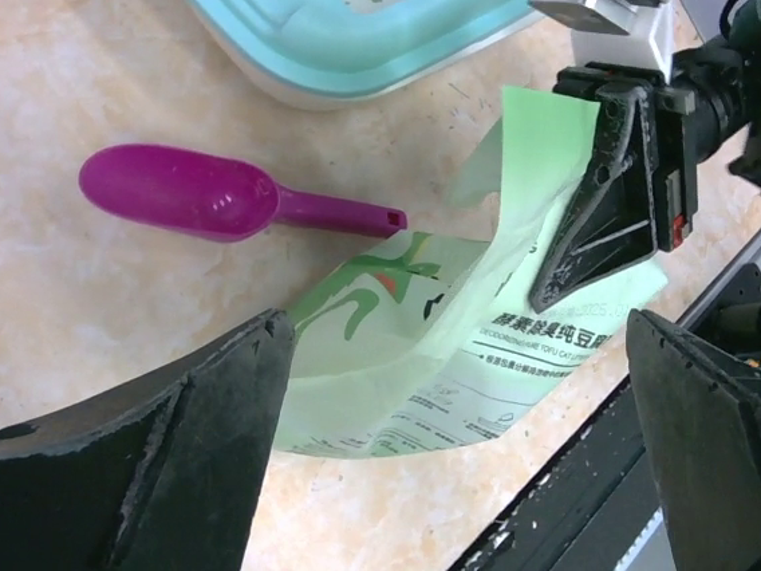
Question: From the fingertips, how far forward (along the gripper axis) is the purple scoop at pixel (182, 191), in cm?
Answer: 20.6 centimetres along the approach axis.

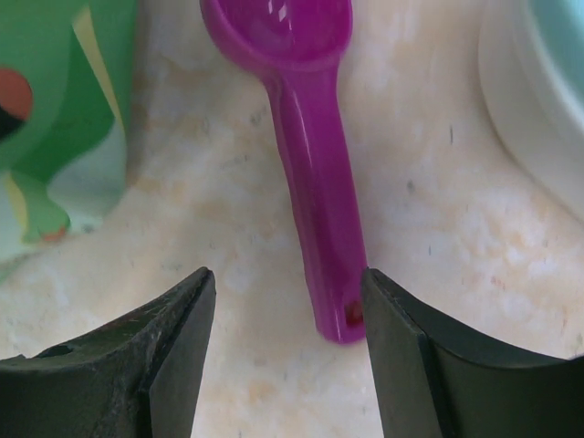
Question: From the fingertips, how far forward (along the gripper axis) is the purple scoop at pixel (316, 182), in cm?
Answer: 3.7 centimetres along the approach axis.

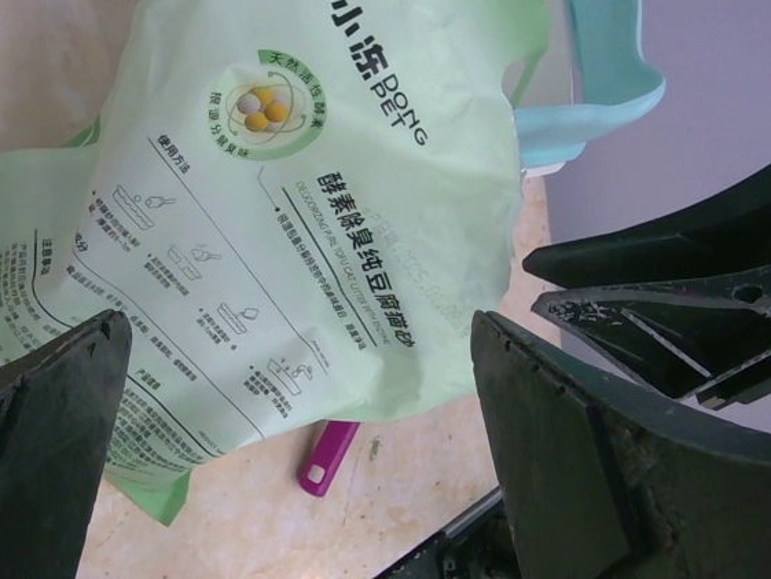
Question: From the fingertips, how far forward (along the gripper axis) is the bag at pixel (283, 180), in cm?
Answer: 10.4 centimetres along the approach axis.

